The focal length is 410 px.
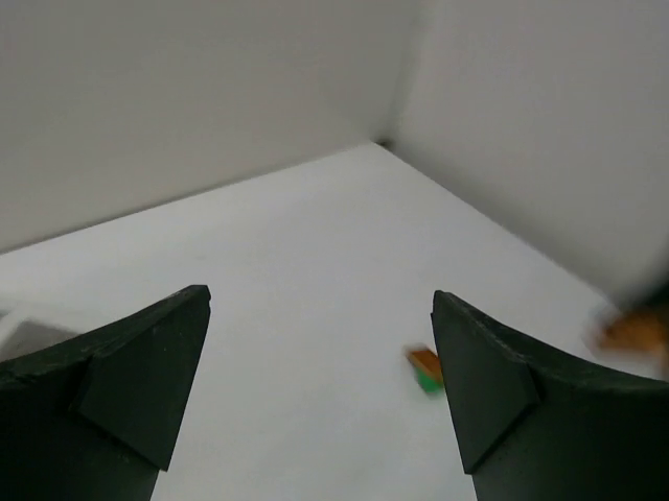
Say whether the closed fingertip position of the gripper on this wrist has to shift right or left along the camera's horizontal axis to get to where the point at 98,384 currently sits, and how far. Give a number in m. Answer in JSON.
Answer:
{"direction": "left", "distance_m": 0.042}

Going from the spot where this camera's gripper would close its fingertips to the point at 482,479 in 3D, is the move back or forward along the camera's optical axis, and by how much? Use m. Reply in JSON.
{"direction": "back", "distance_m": 0.050}

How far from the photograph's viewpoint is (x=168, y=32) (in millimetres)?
496

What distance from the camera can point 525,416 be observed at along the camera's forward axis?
0.253ft

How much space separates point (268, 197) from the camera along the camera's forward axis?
731mm

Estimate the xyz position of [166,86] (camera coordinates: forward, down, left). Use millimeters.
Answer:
(538, -222, 221)

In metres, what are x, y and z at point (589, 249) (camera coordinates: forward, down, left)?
(0.750, -0.008, -0.469)

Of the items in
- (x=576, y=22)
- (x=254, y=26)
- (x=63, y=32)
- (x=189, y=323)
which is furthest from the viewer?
(x=576, y=22)

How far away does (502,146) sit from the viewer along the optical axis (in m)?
0.816

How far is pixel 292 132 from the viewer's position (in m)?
0.728

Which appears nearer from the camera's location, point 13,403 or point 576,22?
point 13,403

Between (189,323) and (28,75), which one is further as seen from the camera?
(28,75)

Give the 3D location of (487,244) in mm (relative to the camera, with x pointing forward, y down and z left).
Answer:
(764, -18, -285)

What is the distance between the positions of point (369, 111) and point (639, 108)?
1.465 ft

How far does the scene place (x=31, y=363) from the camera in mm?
79

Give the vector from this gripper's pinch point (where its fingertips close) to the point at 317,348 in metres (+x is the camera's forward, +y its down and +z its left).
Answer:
(0.385, 0.105, 0.016)

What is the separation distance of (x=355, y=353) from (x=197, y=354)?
41.7 cm

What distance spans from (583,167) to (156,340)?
79.1 centimetres

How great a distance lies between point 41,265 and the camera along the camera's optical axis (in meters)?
0.534

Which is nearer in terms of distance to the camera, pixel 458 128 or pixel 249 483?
pixel 249 483

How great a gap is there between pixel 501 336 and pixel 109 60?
545 mm

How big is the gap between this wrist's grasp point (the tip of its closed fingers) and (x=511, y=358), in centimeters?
7.8

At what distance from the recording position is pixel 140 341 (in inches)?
3.93

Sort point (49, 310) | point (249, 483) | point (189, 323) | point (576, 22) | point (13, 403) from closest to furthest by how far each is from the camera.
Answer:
1. point (13, 403)
2. point (189, 323)
3. point (249, 483)
4. point (49, 310)
5. point (576, 22)

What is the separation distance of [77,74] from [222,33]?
7.19 inches

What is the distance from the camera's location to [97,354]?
0.278 ft

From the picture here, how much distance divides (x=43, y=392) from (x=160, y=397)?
4.7 cm
